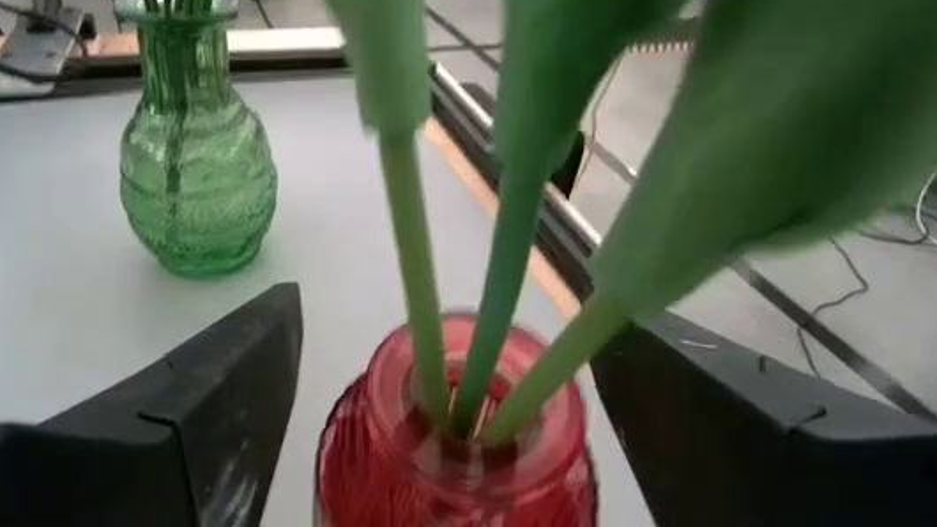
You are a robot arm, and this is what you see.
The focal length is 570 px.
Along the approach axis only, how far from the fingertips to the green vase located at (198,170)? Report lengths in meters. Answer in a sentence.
Projected onto the approach axis, the distance from the fingertips to the green vase located at (198,170) comes to 0.154 m.

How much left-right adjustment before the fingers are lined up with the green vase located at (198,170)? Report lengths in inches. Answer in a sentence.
To be in line with the green vase located at (198,170), the fingertips should slide 3.8 in to the left.

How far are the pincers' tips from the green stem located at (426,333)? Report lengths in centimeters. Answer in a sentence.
Distance from the claw tips to the green stem located at (426,333) is estimated at 2.1 cm.

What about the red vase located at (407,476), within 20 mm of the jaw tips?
no

